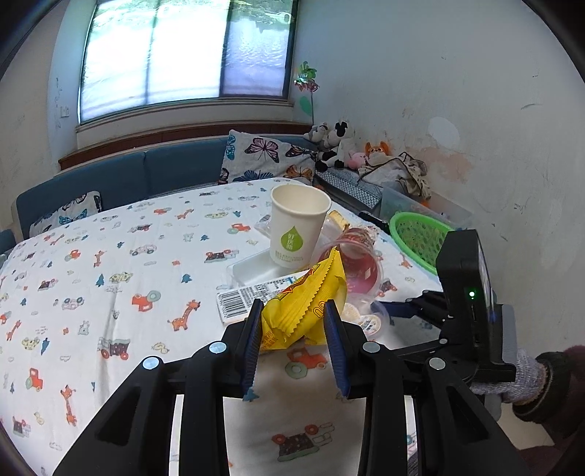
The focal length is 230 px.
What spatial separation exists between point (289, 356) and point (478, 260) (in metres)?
0.195

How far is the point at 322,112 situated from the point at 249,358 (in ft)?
6.210

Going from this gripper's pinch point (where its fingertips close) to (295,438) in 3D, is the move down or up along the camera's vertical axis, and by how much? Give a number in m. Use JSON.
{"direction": "down", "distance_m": 0.128}

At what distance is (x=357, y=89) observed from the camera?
3.978ft

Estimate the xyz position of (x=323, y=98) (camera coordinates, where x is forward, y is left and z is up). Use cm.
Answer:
(151.0, -25.3, 121.6)

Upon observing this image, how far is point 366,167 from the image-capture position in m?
1.206

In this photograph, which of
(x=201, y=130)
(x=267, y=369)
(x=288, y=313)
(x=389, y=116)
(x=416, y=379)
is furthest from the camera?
(x=201, y=130)

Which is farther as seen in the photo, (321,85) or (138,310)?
(321,85)

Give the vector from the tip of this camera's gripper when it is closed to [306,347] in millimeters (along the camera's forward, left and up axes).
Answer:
(97, -17, -71)

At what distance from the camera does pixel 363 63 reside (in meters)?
1.079

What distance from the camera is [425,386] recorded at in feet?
0.185

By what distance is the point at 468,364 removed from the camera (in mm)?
105

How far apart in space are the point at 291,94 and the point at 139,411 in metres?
2.425

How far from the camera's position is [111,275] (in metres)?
0.276

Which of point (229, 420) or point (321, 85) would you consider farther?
point (321, 85)

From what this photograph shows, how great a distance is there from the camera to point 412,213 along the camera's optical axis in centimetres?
54.0

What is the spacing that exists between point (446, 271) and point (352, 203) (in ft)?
3.967

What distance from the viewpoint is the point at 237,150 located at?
116.3 centimetres

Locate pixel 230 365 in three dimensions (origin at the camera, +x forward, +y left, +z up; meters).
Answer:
(0.071, 0.022, -0.042)

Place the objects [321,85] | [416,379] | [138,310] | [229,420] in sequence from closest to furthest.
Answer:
1. [416,379]
2. [229,420]
3. [138,310]
4. [321,85]

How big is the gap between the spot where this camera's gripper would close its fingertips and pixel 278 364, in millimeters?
113

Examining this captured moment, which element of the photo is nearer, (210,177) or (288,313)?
(288,313)

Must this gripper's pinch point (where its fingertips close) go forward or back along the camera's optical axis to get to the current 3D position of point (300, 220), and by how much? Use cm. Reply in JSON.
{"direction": "forward", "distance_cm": 8.7}

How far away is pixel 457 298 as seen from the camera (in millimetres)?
112

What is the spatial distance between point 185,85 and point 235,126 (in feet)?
2.455

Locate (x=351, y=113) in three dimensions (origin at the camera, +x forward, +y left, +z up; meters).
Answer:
(1.328, -0.418, 0.948)

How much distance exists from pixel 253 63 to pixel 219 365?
2.349 meters
